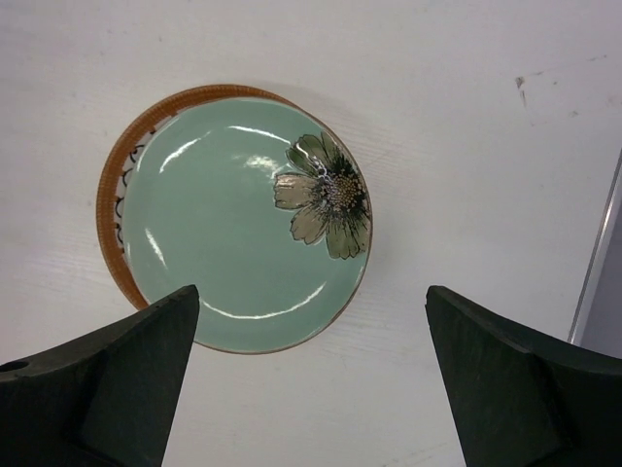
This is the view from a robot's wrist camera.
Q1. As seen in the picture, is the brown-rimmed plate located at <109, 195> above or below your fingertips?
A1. above

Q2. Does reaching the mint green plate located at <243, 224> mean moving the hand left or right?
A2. left

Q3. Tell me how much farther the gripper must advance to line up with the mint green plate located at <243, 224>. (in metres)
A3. 0.128

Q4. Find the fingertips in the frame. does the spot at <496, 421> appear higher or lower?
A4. lower

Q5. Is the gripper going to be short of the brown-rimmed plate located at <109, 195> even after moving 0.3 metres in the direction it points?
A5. no

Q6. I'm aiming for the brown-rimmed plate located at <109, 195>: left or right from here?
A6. left

